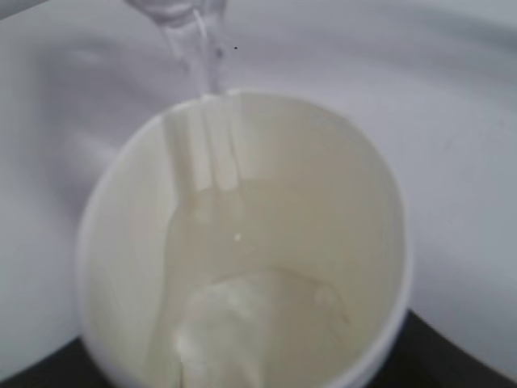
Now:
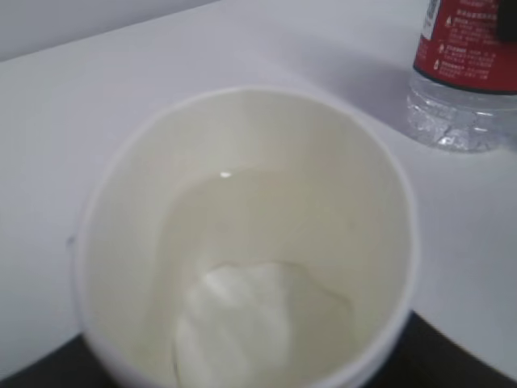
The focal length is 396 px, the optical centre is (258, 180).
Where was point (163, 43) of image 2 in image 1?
out of view
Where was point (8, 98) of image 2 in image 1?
out of view
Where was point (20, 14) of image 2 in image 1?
out of view
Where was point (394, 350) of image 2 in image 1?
on the gripper
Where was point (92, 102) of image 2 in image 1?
out of view
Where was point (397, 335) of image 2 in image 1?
on the gripper
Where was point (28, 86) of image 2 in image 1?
out of view
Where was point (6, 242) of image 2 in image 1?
out of view
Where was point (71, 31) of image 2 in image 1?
out of view
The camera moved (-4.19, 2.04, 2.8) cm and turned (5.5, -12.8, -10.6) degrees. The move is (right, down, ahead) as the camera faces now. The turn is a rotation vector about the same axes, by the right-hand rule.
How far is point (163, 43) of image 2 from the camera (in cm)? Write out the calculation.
Same point in image 1: out of view, so can't triangulate
Depth by eye ~ 38.2 cm
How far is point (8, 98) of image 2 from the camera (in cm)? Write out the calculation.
Same point in image 1: out of view, so can't triangulate
Depth by eye ~ 30.8 cm
